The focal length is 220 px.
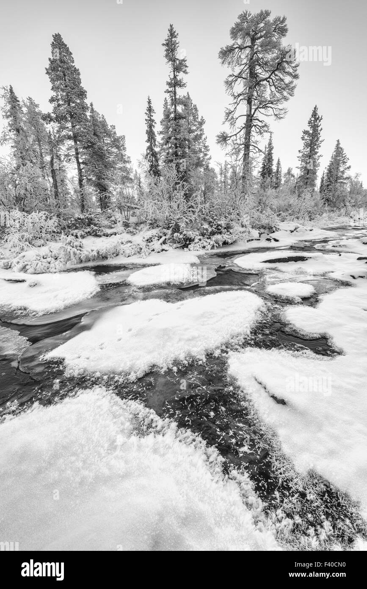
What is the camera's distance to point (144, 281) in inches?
293

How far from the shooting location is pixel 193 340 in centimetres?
383

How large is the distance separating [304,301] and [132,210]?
1621 cm

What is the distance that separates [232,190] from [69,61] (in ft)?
52.6

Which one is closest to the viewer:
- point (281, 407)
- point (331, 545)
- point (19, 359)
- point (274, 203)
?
point (331, 545)

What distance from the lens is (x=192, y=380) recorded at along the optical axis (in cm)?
304

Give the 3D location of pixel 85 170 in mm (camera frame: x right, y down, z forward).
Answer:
(-8656, -10914, 18969)

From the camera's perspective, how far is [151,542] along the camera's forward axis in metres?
1.46

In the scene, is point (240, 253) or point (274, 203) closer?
point (240, 253)

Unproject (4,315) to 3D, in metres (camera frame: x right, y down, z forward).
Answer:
(-4.50, 0.54, 5.39)

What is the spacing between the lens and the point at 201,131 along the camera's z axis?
2372cm

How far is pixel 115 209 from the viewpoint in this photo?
18.8 metres

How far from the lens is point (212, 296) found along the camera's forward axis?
567cm

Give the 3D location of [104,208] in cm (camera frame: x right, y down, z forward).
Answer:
(-865, -946, 2364)

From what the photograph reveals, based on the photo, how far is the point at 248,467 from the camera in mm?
1958

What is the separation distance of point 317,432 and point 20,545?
259 cm

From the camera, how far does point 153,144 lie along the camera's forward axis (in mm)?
21062

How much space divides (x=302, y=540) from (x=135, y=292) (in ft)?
19.3

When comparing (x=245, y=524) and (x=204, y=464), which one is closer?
(x=245, y=524)

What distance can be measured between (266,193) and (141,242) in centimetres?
1107

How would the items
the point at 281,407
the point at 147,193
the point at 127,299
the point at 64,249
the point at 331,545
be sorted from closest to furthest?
1. the point at 331,545
2. the point at 281,407
3. the point at 127,299
4. the point at 64,249
5. the point at 147,193

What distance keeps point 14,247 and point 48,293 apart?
22.3ft
